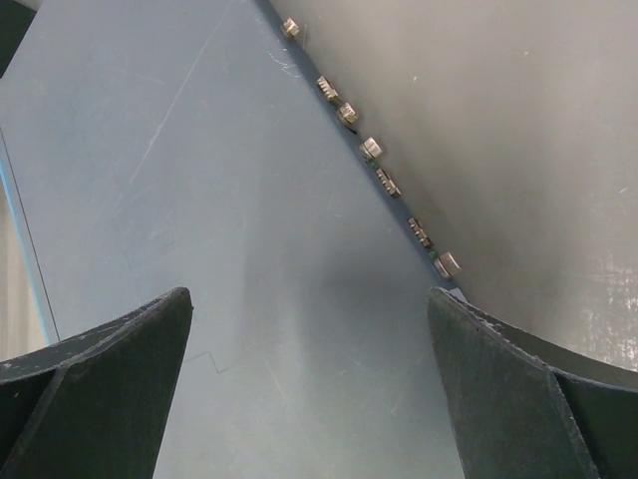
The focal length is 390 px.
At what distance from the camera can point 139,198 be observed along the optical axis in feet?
0.823

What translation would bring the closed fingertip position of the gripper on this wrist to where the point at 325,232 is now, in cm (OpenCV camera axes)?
(0.7, -2.5, 3.0)

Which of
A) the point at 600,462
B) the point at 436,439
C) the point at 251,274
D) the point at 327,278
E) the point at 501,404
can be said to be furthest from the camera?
the point at 251,274

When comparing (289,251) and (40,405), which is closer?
(40,405)

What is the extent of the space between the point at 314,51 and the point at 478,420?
0.209 metres

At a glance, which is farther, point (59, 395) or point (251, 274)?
point (251, 274)

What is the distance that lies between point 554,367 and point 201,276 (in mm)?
181

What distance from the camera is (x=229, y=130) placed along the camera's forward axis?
0.213 m

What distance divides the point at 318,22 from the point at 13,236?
420 millimetres

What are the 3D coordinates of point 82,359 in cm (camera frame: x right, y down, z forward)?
(-4.9, 2.4, 8.0)

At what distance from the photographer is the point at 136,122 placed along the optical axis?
0.256 m

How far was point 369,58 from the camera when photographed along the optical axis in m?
0.213

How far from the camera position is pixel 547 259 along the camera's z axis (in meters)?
0.167

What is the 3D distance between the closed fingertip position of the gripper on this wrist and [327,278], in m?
0.030

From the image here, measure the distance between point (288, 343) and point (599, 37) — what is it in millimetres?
189

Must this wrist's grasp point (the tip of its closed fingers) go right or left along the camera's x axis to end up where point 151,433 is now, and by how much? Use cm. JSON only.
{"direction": "left", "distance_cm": 4.4}

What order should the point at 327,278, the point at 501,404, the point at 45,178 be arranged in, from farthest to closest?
the point at 45,178
the point at 327,278
the point at 501,404

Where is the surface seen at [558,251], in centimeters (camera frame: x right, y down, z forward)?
(10.2, 0.4, 16.5)

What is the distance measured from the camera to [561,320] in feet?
0.536

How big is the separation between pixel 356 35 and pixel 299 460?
8.77 inches

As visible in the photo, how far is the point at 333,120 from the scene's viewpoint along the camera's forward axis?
0.182m

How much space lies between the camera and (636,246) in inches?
5.98

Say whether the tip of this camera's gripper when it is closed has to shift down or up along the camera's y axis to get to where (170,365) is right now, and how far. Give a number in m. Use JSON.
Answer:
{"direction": "down", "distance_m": 0.020}

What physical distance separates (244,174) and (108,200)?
12.4 cm

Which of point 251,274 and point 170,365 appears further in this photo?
point 251,274

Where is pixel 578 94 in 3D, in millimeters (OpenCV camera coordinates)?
(110, -63, 164)

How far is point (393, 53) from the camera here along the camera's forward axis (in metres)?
0.207
